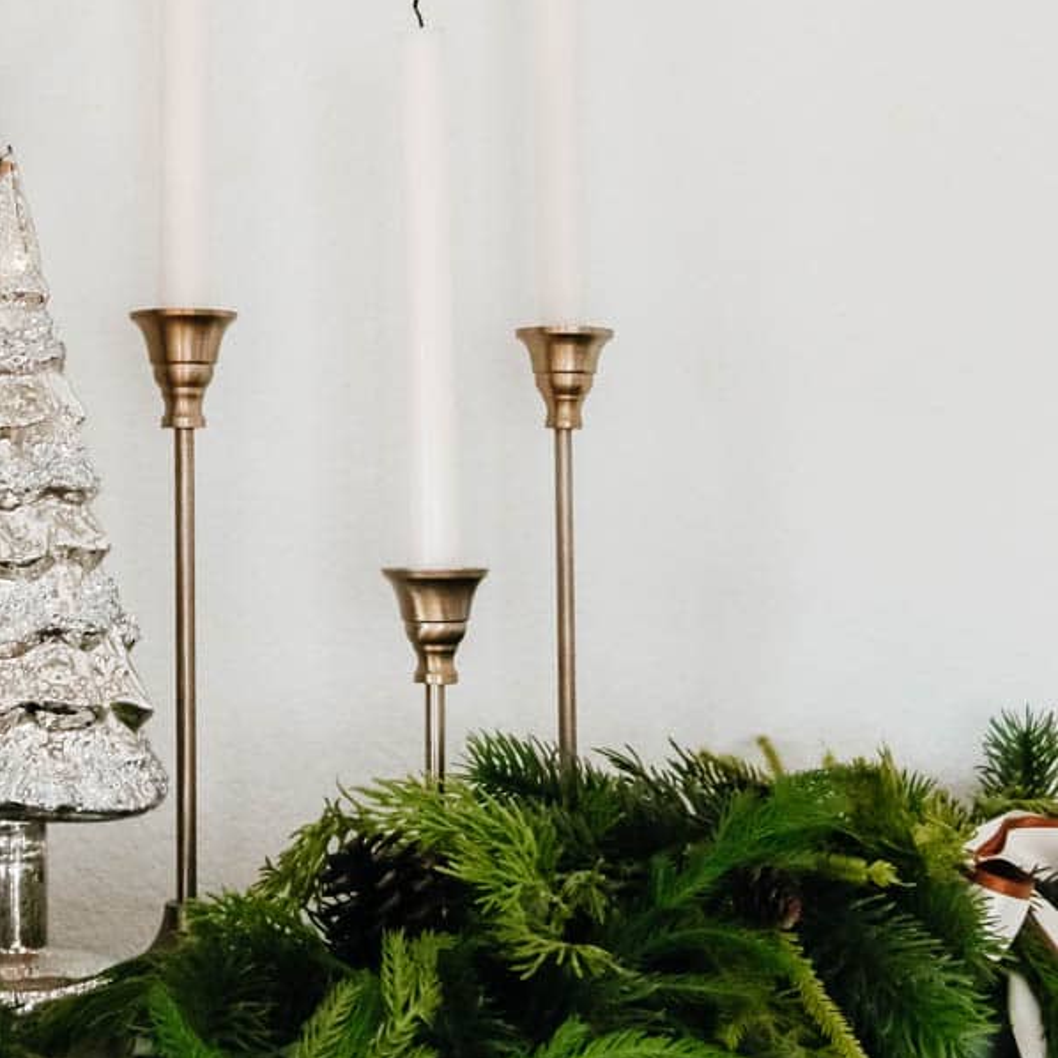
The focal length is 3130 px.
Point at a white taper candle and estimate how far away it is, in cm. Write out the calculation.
Pixel: (427, 303)
Edges: (416, 6), (437, 563)
Size in the image = sqrt((437 - 416)**2 + (563 - 6)**2) = 557 px
True size ~ 24.4 cm
Distance = focal length * true size / size in the image = 3130 * 24.4 / 557 = 137.1 cm
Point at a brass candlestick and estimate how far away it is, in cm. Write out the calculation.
Pixel: (186, 414)
Edges: (176, 929), (181, 308)
Size in the image = sqrt((181 - 176)**2 + (929 - 308)**2) = 621 px
True size ~ 26.5 cm
Distance = focal length * true size / size in the image = 3130 * 26.5 / 621 = 133.6 cm
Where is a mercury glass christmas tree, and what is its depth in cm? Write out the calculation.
Pixel: (16, 605)
Edges: (9, 153), (25, 981)
Size in the image = sqrt((25 - 9)**2 + (981 - 153)**2) = 828 px
True size ~ 32.3 cm
Distance = focal length * true size / size in the image = 3130 * 32.3 / 828 = 122.1 cm
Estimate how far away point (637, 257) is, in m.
1.616
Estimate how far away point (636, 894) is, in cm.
122.7
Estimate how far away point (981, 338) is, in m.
1.695
